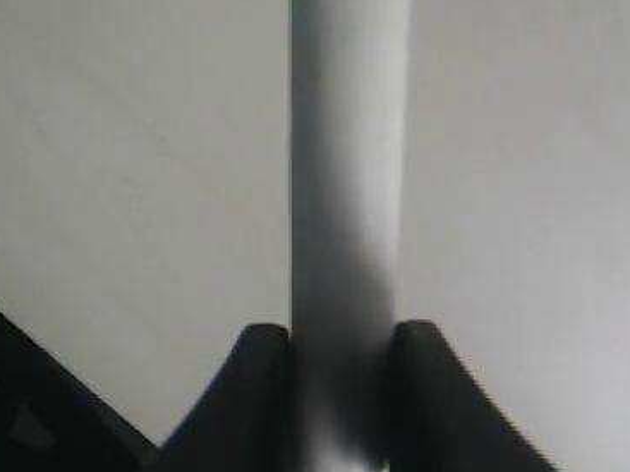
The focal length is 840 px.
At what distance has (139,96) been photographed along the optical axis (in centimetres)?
22.8

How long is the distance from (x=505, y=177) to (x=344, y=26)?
15.6cm

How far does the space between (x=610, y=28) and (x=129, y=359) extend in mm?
173

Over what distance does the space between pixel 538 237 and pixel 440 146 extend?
0.137 feet

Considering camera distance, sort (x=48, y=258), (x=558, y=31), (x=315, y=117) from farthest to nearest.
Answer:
(x=48, y=258), (x=558, y=31), (x=315, y=117)

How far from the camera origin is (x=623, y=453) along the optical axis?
0.29 meters

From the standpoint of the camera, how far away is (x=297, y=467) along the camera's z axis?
0.12 m

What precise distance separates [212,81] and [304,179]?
0.437ft

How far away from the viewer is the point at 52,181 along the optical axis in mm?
241

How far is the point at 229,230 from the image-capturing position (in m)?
0.25

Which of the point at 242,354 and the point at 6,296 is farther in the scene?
the point at 6,296

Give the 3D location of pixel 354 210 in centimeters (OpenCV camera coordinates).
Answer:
(0.5, -0.3, 9.9)

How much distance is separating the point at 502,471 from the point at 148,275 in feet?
0.61

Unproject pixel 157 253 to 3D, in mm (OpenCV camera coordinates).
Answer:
(-47, 5, 252)

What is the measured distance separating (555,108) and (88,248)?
139 millimetres

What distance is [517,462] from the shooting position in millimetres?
84

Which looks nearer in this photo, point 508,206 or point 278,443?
point 278,443

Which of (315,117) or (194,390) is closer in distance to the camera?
(315,117)

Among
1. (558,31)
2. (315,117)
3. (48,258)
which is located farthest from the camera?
(48,258)

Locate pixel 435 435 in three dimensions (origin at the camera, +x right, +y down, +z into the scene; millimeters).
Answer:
(12, 20, 88)

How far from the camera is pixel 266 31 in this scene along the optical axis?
0.716 feet

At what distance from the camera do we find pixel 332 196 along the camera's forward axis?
98 millimetres

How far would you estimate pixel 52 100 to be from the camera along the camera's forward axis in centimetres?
22.9
